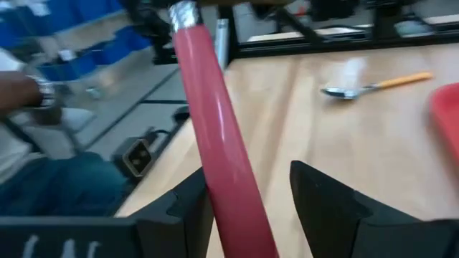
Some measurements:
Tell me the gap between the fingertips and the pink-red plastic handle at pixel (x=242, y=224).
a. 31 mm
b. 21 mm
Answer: a. 31 mm
